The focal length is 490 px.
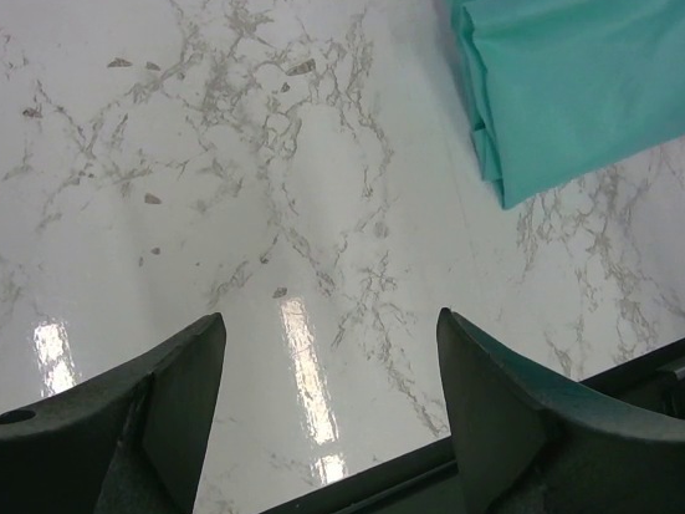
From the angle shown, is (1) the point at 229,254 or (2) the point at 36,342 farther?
(1) the point at 229,254

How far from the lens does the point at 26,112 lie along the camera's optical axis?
11.41 inches

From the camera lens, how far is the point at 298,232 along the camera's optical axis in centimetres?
34.9

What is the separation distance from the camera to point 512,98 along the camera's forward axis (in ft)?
1.21

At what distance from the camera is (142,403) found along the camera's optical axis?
0.280ft

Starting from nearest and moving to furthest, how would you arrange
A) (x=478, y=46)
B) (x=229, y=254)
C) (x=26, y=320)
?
(x=26, y=320) < (x=229, y=254) < (x=478, y=46)

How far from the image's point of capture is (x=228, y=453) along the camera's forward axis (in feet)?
1.03

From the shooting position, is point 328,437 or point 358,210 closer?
point 328,437

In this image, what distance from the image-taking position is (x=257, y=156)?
0.34 meters

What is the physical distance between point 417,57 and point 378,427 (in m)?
0.30

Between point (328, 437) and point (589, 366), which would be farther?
point (589, 366)

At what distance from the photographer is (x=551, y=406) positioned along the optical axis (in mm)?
79

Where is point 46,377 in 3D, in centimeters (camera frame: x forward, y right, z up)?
(27.9, -17.3, -7.1)

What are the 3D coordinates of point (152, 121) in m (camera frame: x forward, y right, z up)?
(0.318, -0.125, 0.089)

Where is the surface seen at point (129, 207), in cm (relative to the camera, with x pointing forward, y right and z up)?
(30.7, -13.5, 3.2)

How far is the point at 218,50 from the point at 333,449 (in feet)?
0.96

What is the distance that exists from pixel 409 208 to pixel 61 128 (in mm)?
247

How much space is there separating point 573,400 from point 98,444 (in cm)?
7.6

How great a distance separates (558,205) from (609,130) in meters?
0.09

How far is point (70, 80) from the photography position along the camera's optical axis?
0.988 feet

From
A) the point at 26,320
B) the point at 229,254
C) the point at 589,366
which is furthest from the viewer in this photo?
the point at 589,366

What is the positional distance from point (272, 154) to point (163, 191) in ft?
0.26

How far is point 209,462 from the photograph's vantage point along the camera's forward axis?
1.012ft
